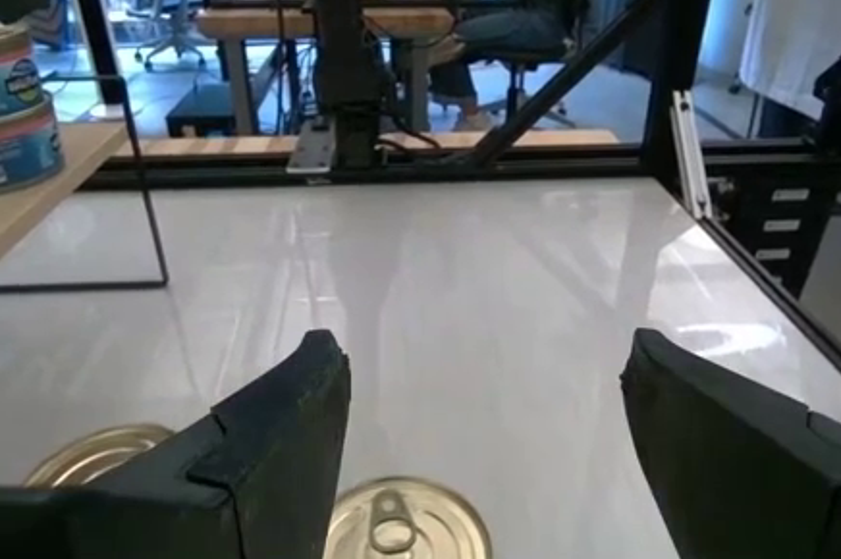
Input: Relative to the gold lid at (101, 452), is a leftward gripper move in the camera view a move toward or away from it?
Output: toward
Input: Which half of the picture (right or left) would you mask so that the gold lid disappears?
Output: left
